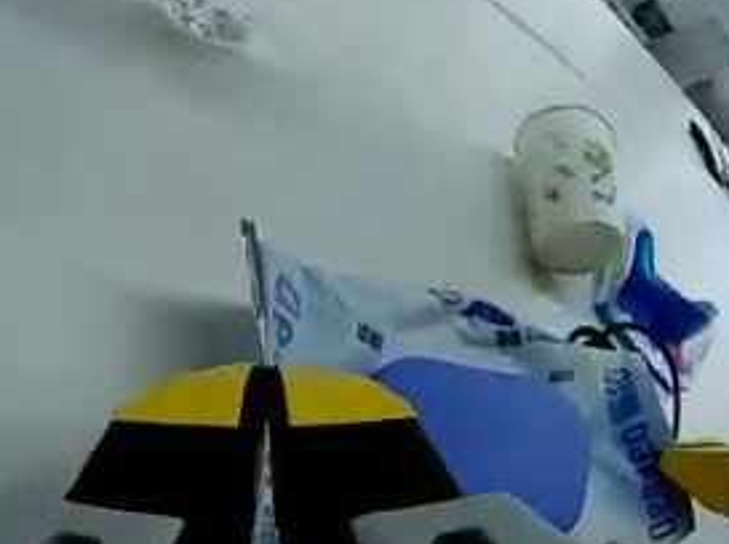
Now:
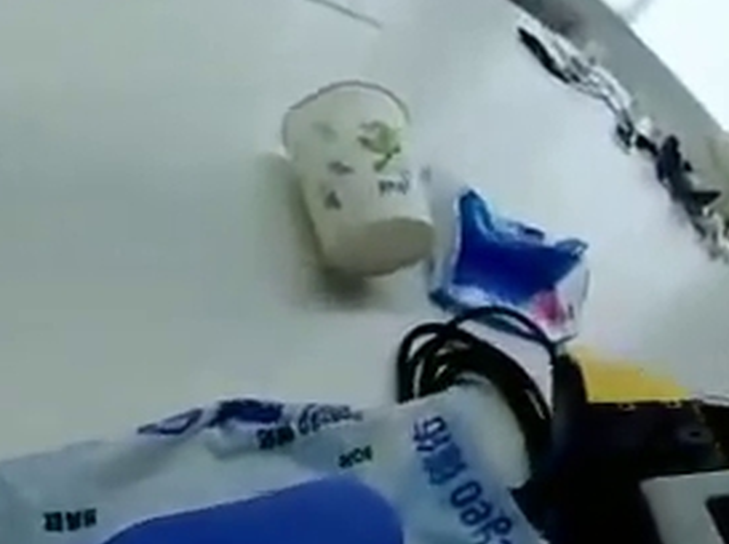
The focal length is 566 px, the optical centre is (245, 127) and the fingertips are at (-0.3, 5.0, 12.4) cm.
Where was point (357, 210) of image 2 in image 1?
[572, 208]
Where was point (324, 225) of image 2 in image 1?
[540, 214]
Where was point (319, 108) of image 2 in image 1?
[553, 121]
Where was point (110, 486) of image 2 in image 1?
[396, 325]
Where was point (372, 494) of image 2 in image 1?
[572, 407]
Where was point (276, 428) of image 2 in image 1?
[510, 330]
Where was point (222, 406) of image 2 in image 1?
[473, 302]
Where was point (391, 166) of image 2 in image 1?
[604, 181]
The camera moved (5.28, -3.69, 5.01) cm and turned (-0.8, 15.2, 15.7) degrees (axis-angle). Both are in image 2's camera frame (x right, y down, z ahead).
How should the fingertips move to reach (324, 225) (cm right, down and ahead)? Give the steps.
In image 1: (540, 214)
Lens distortion: noticeable, but triangulation still works here
Corrected for the turn = (540, 214) rotated by (0.8, -15.2, -15.7) degrees = (380, 142)
Parallax in y = 142 - 225 = -83 px
Pixels from centre = 142 - 127 = 15 px
Depth = (focal length × move down - pixels from centre × move ahead) / parallax = (566 × (-3.69) - 15 × 5.01) / (-83) = (-2088.54 - 75.15) / (-83) = -2163.69 / (-83) = 26.1 cm
Right of the camera = (x - centre x) × depth / focal length = (324 - 245) × 26.1 / 566 = 3.6 cm
Down from the camera = (y - centre y) × depth / focal length = (225 - 127) × 26.1 / 566 = 4.5 cm
Offset = (right, down, depth) - fingertips = (3.6, 4.5, 26.1) - (-0.3, 5.0, 12.4) = (3.9, -0.5, 13.7) cm
Between the fingers? no
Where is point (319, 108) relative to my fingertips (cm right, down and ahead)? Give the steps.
In image 1: (553, 121)
Lens distortion: too large to triangulate
Estimated depth ≈ 28.5 cm
Right of the camera = (x - centre x) × depth / focal length = (319 - 245) × 28.5 / 566 = 3.7 cm
Down from the camera = (y - centre y) × depth / focal length = (108 - 127) × 28.5 / 566 = -1.0 cm
Offset = (right, down, depth) - fingertips = (3.7, -1.0, 28.5) - (-0.3, 5.0, 12.4) = (4.0, -6.0, 16.1) cm
Between the fingers? no
